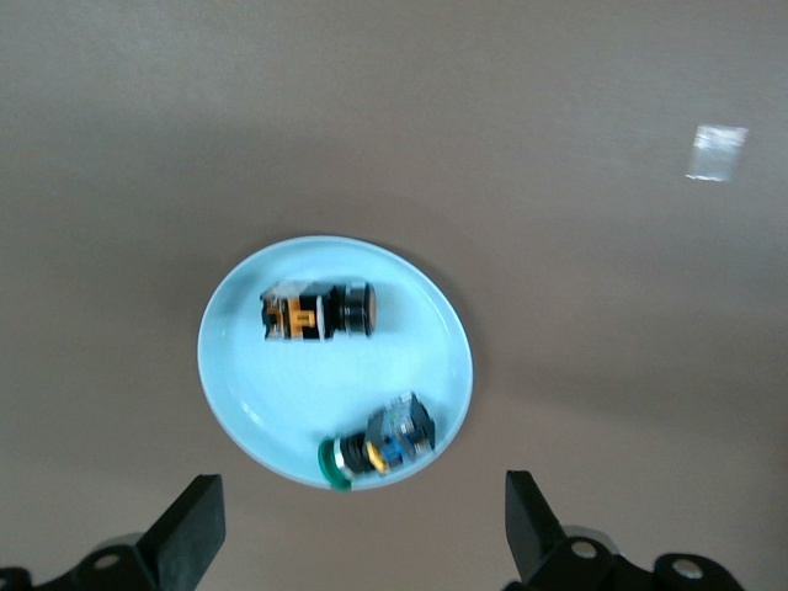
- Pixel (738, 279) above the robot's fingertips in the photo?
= yes
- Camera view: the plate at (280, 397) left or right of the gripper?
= left
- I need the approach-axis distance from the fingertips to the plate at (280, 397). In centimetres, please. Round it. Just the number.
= 18
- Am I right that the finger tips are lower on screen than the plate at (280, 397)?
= yes
